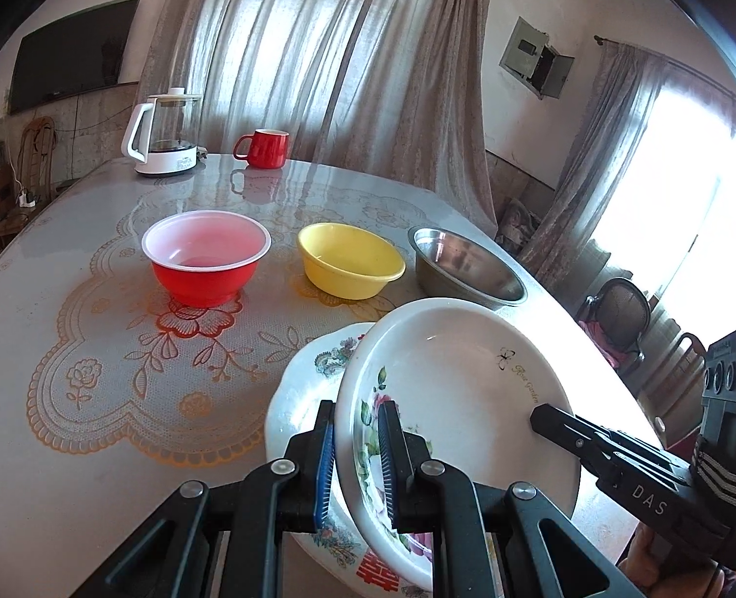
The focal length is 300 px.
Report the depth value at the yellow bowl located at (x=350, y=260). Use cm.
35.6 cm
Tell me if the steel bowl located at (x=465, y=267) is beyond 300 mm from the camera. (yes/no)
yes
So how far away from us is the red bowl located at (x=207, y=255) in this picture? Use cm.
27.2 cm
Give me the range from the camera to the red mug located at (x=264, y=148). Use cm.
58.0 cm
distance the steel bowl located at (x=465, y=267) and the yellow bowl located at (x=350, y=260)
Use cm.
17.2 cm
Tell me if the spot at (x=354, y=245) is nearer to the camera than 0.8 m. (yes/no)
yes
